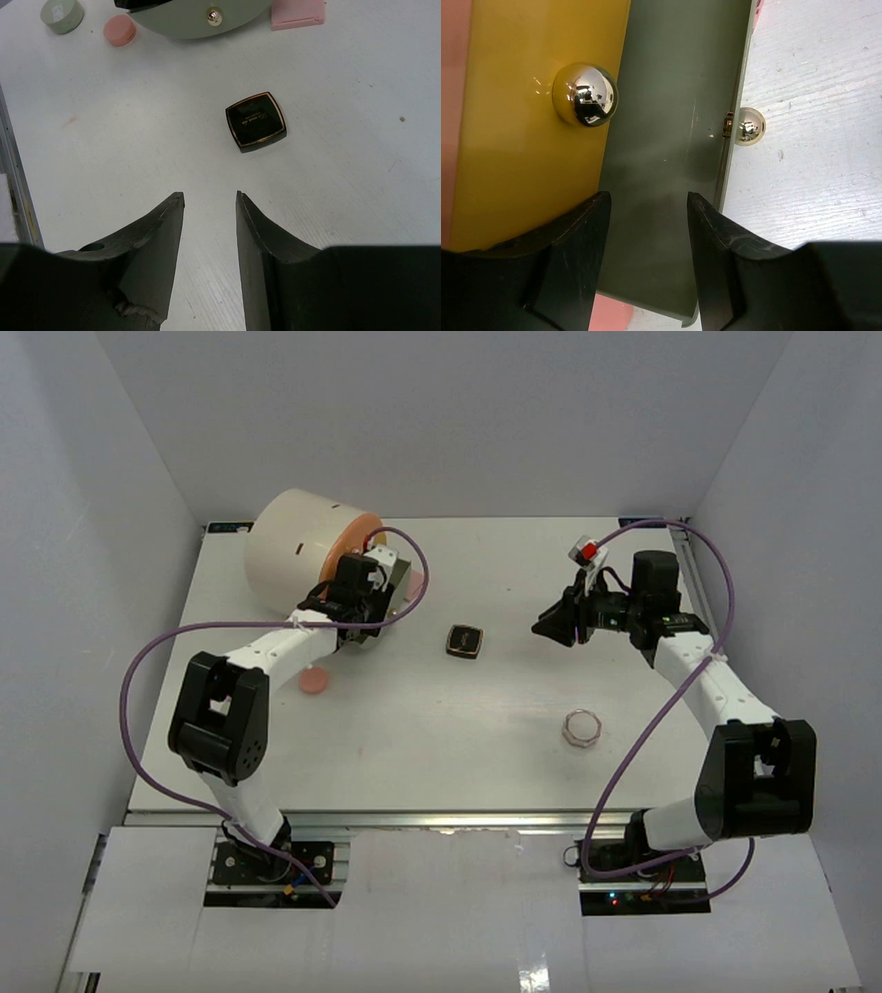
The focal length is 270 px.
[request] Quick sanity check: the surface at (55,226) more than 93 centimeters out from the camera? Write 1 for yes and 0 for no.
[reply] 0
[request] How far away from the viewer does the pale green jar seen at (62,13) sit?
[reply] 49.6 centimeters.
[request] Can you tell me which is farther away, the surface at (303,185) or the surface at (293,33)?
[reply] The surface at (293,33).
[request] camera to the surface at (317,156) distance pls
[reply] 32.4 centimeters.
[request] Tell me the distance from the viewpoint to the surface at (203,80).
[reply] 40.2 centimeters.
